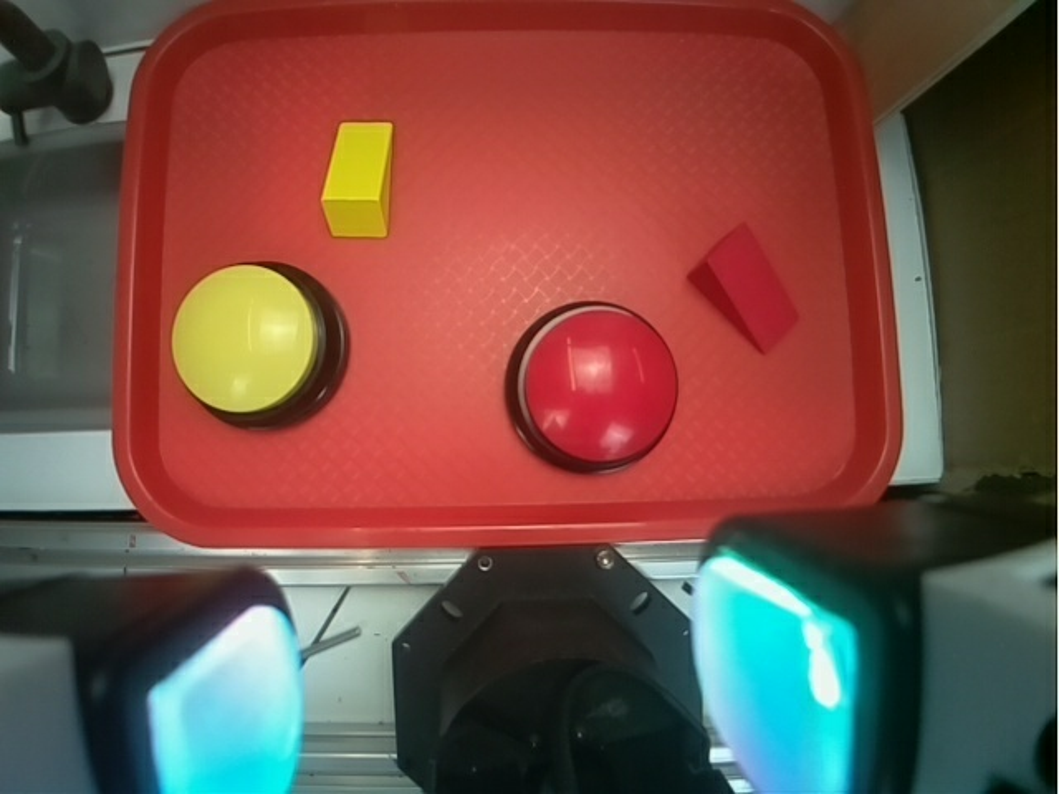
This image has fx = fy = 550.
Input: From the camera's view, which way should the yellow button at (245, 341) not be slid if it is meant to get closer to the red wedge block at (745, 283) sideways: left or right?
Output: left
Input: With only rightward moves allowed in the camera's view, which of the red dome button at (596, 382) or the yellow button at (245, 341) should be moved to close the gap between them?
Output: the yellow button
